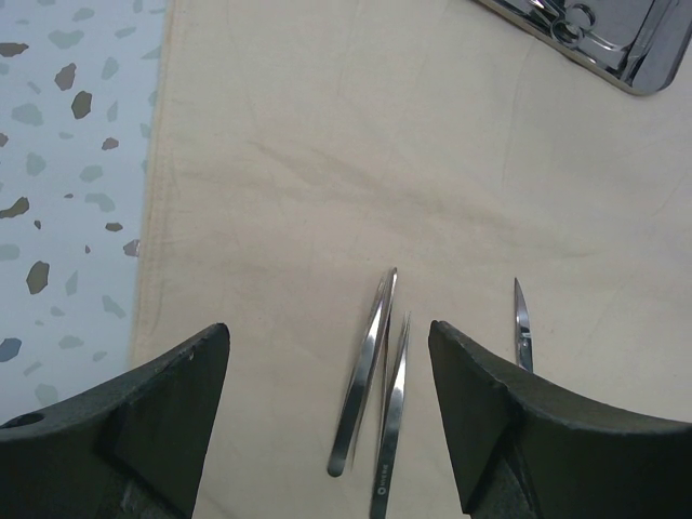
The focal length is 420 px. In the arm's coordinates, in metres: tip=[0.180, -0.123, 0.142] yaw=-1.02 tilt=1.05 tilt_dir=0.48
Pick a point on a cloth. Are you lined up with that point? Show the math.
Cloth: at (342, 141)
Where the gripper would land, going straight down: (311, 340)
Offset right in the picture ≈ 0.018 m
Offset up in the picture ≈ 0.140 m
Picture right, in the arm's axes = (cos(yaw), sin(yaw)) = (cos(-1.02), sin(-1.02)) = (0.523, -0.852)
Picture up, in the arm's axes = (-sin(yaw), cos(yaw)) = (0.852, 0.523)
Move = offset right · picture right + offset up · picture up = 0.018 · (0.523, -0.852) + 0.140 · (0.852, 0.523) = (0.129, 0.058) m
Target = tip + move = (0.180, -0.123) + (0.129, 0.058) = (0.309, -0.065) m
Distance to move = √(0.129² + 0.058²) = 0.141 m
Lined up (within 0.02 m)? 0.141 ≥ 0.02, so no
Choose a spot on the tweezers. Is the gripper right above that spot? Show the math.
Tweezers: at (378, 323)
Where the gripper would land, going straight down: (311, 340)
Offset right in the picture ≈ 0.045 m
Offset up in the picture ≈ 0.011 m
Picture right, in the arm's axes = (cos(yaw), sin(yaw)) = (cos(-1.02), sin(-1.02)) = (0.523, -0.852)
Picture up, in the arm's axes = (-sin(yaw), cos(yaw)) = (0.852, 0.523)
Move = offset right · picture right + offset up · picture up = 0.045 · (0.523, -0.852) + 0.011 · (0.852, 0.523) = (0.033, -0.033) m
Target = tip + move = (0.180, -0.123) + (0.033, -0.033) = (0.213, -0.156) m
Distance to move = √(0.033² + (-0.033)²) = 0.047 m
Lined up (within 0.02 m)? 0.047 ≥ 0.02, so no
